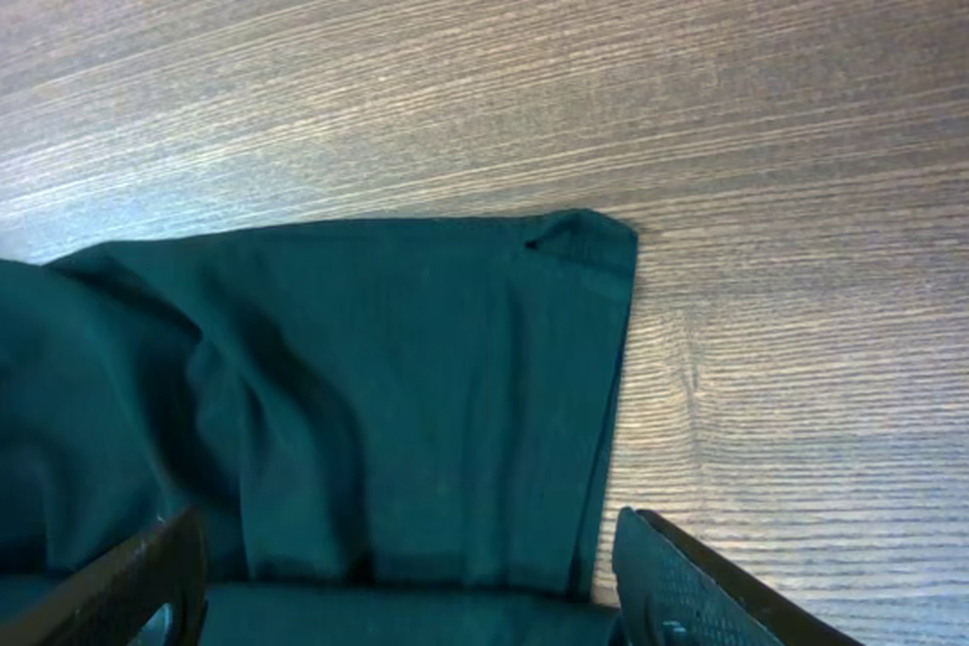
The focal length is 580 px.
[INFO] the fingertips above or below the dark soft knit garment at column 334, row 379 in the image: Below.
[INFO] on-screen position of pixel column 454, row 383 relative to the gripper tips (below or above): Above.
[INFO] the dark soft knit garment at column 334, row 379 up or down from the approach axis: Down.
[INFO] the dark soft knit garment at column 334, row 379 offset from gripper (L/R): Left: 3.9 centimeters.
